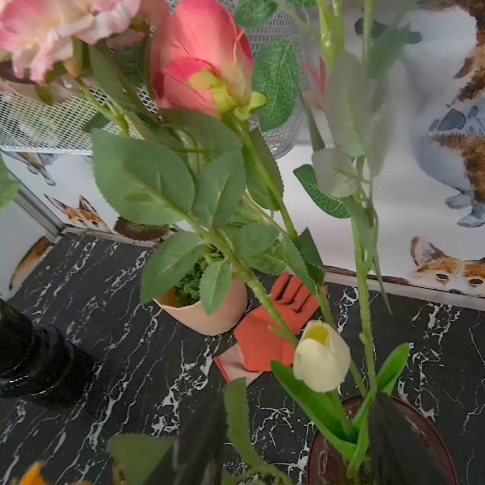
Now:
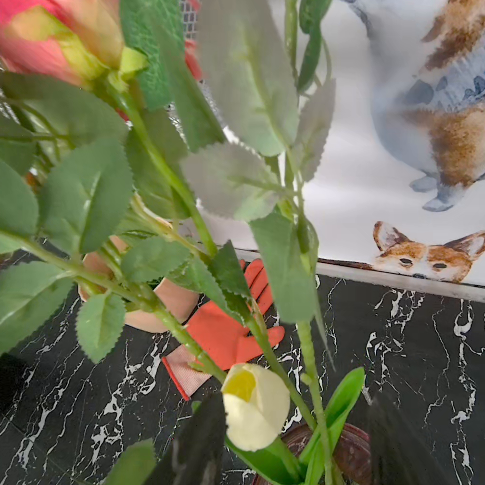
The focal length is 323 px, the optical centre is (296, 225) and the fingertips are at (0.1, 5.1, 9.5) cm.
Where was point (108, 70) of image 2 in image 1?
[235, 106]
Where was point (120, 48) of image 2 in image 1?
[245, 91]
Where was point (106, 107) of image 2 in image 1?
[228, 130]
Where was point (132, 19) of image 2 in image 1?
[260, 74]
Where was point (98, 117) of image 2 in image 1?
[222, 138]
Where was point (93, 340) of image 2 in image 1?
[209, 297]
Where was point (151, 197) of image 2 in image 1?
[255, 193]
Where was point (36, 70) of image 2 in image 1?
[188, 107]
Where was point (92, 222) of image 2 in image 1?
[220, 207]
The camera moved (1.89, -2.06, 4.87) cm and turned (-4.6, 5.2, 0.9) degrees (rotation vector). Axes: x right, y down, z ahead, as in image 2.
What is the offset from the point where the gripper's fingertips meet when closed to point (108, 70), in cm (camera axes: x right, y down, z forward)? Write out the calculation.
Same point in image 1: (235, 106)
Lens distortion: small
Without the rotation = (235, 106) rotated by (4.6, -5.2, -0.9) degrees = (199, 74)
Shift in x = 199 - 108 = 91 px
Pixels from centre = 199 - 296 = -97 px
Depth = (focal length * move right - pixels from centre * move ahead) / shift = (323 * 1.89 - (-97) * 4.87) / 91 = (610.47 - (-472.39)) / 91 = 1082.86 / 91 = 11.9 cm
Right of the camera: about -6.9 cm
Down from the camera: about -5.3 cm
Offset = (right, down, depth) - fingertips = (-6.9, -5.3, 11.9) - (0.1, 5.1, 9.5) = (-7.0, -10.4, 2.4) cm
Is that point where the fingertips would close? no
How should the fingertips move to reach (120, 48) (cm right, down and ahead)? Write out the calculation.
Same point in image 1: (245, 91)
Lens distortion: small
Without the rotation = (245, 91) rotated by (4.6, -5.2, -0.9) degrees = (209, 58)
Shift in x = 209 - 120 = 89 px
Pixels from centre = 209 - 296 = -87 px
Depth = (focal length * move right - pixels from centre * move ahead) / shift = (323 * 1.89 - (-87) * 4.87) / 89 = (610.47 - (-423.69)) / 89 = 1034.16 / 89 = 11.6 cm
Right of the camera: about -6.3 cm
Down from the camera: about -5.9 cm
Offset = (right, down, depth) - fingertips = (-6.3, -5.9, 11.6) - (0.1, 5.1, 9.5) = (-6.4, -11.0, 2.1) cm
Is that point where the fingertips would close? no
